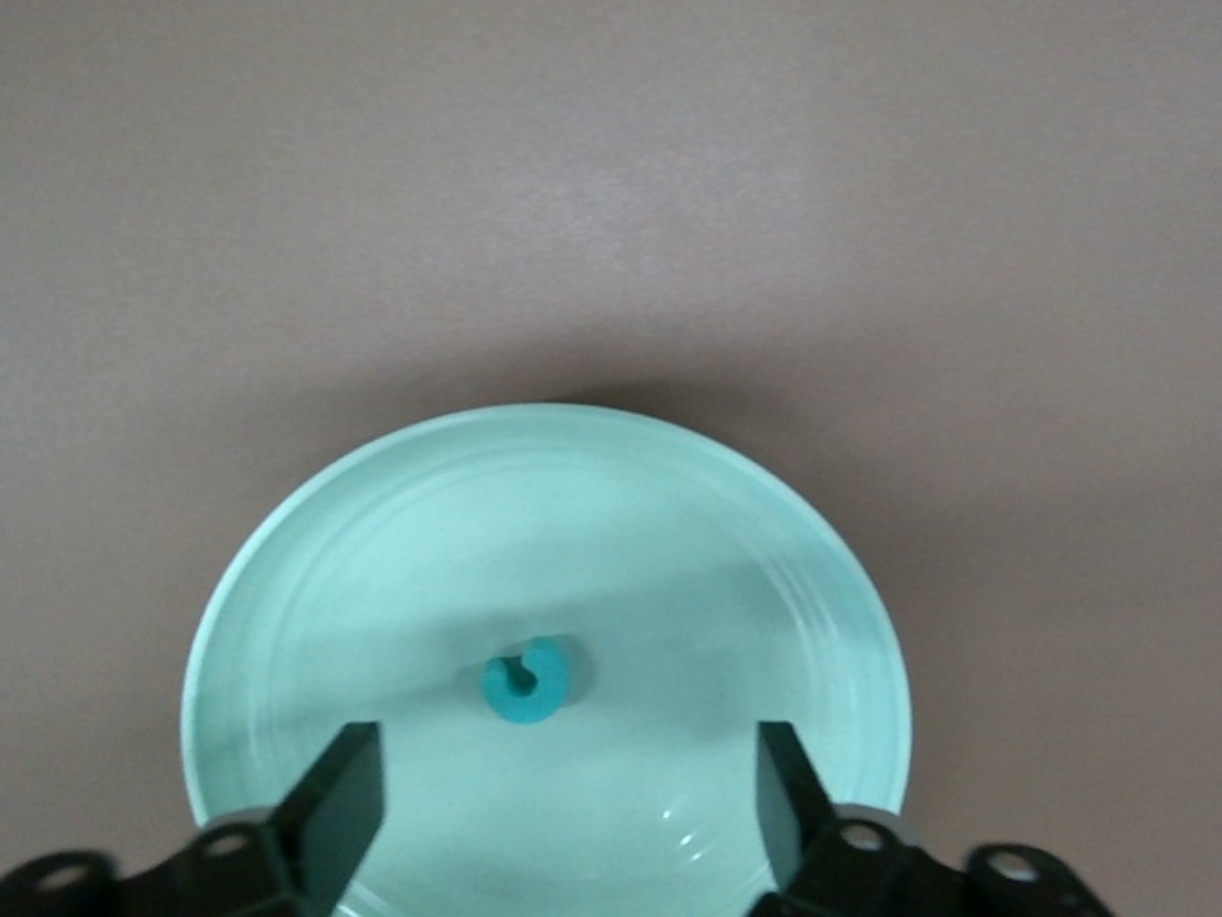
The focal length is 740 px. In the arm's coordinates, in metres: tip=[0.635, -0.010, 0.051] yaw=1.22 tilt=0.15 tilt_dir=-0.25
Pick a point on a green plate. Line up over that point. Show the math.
Green plate: pixel (382, 575)
Spot straight below the gripper: (578, 637)
Gap right in the image ≈ -0.055 m
Gap up in the image ≈ 0.022 m
Image right, in the arm's axes = (cos(yaw), sin(yaw)) = (cos(1.22), sin(1.22)) = (0.344, 0.939)
Image up, in the arm's axes = (-sin(yaw), cos(yaw)) = (-0.939, 0.344)
Move = gap right × image right + gap up × image up = -0.055 × (0.344, 0.939) + 0.022 × (-0.939, 0.344) = (-0.040, -0.044) m
Target = tip + move = (0.635, -0.010) + (-0.040, -0.044) = (0.595, -0.054) m
Length of the move = √((-0.040)² + (-0.044)²) = 0.059 m
Lined up before the move (within 0.02 m)? 0.059 ≥ 0.02, so no
